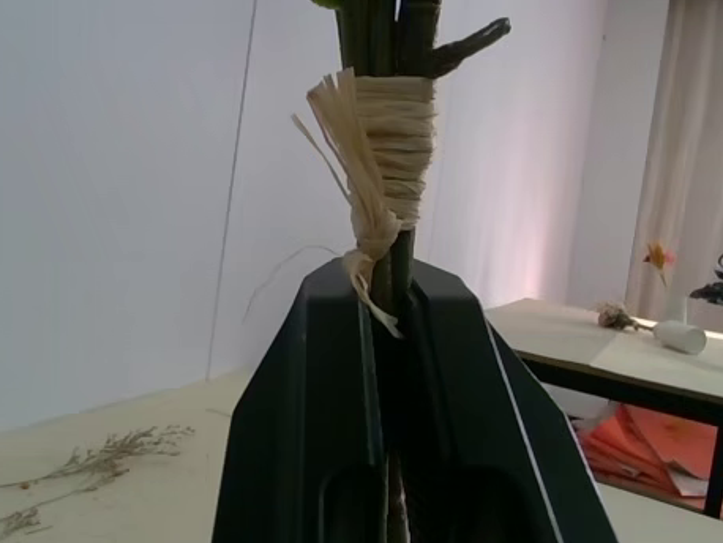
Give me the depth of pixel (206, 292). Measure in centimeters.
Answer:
Close to 75.9 cm.
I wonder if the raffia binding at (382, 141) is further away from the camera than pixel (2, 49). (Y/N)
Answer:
N.
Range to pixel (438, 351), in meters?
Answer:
Its depth is about 0.070 m.
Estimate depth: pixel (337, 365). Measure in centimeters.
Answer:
It's roughly 6.7 cm from the lens.
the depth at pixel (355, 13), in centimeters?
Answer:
It's roughly 8.1 cm from the lens.
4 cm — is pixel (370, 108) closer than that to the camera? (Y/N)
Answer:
N.
